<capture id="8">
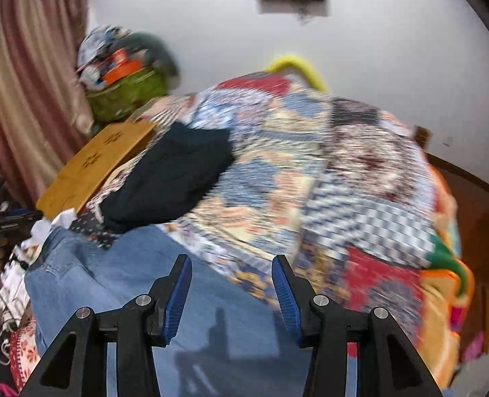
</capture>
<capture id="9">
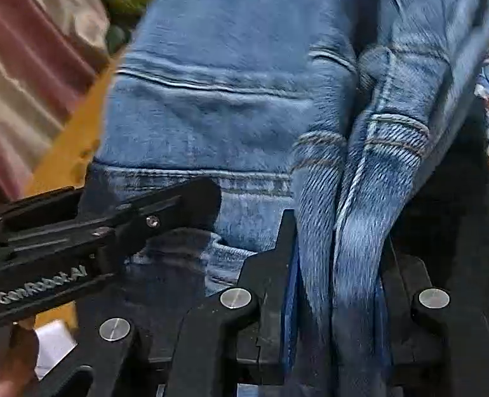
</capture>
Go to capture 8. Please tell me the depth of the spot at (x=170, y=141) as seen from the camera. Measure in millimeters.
494 mm
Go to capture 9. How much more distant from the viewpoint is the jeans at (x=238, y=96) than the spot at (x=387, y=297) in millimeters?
82 mm
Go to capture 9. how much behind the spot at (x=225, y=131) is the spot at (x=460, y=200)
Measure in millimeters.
28 mm
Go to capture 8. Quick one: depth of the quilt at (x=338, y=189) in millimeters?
329 mm
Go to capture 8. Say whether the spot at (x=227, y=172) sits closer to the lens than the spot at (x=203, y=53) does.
yes
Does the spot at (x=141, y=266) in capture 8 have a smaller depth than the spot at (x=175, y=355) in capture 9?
no
